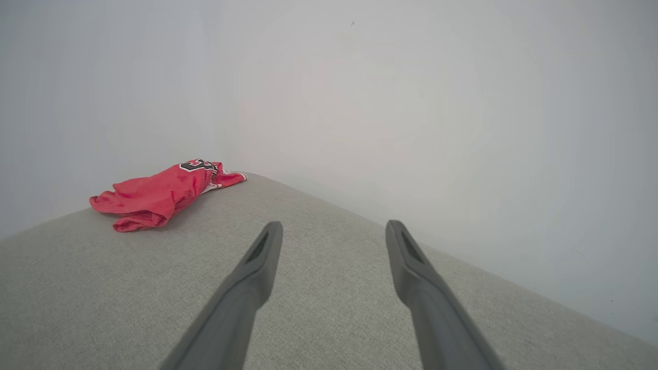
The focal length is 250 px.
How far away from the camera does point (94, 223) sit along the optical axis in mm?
383

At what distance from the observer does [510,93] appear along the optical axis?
0.407 m

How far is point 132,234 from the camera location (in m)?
0.365

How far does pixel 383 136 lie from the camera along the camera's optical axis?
1.803 feet

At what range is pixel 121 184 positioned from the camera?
1.586ft

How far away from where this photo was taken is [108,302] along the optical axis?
0.869 feet

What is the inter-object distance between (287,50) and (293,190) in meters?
0.354

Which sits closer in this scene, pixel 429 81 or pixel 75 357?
pixel 75 357

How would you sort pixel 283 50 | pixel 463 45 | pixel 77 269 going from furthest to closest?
pixel 283 50, pixel 463 45, pixel 77 269

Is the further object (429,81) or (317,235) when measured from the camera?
(429,81)

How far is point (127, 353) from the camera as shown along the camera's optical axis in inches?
8.76

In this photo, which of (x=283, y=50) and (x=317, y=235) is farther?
(x=283, y=50)

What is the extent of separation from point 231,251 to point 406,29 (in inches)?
18.93

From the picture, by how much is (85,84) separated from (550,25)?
1031 millimetres

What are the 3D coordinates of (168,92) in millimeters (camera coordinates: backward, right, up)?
(-827, -523, 302)

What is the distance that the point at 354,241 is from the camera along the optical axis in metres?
0.393

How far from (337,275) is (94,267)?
30.2 cm

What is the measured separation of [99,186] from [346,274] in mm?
861

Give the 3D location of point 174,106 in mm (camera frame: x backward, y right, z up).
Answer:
(-852, -520, 265)

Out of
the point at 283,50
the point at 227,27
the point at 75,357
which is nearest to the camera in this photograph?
the point at 75,357

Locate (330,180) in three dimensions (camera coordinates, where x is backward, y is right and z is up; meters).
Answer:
(-0.669, 0.006, 0.011)

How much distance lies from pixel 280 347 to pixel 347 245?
0.175m

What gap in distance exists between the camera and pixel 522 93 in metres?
0.398
